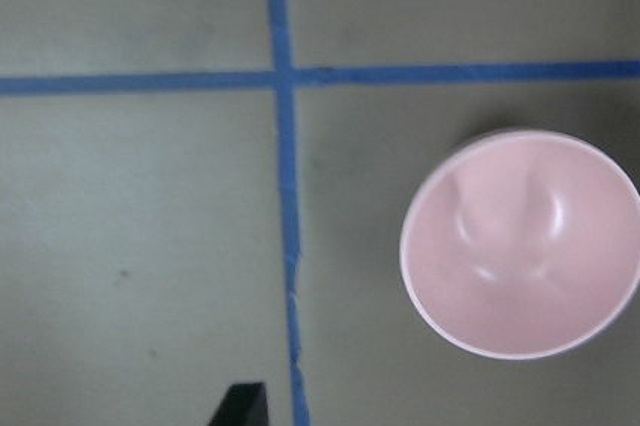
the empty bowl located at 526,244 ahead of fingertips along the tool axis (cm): 22.4
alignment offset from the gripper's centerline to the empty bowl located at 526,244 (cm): right 4.2, down 2.0
